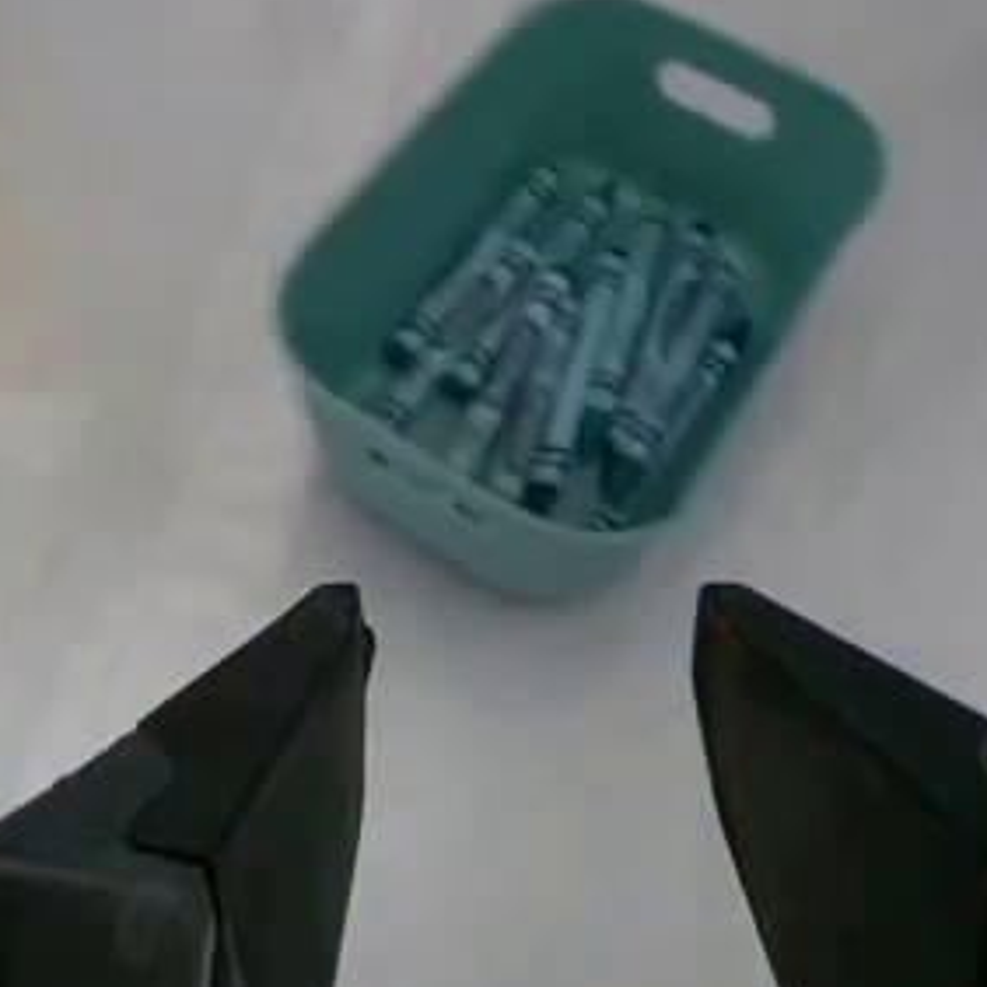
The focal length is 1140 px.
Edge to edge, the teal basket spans 114 mm.
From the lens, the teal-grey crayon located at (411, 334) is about 304 mm away.
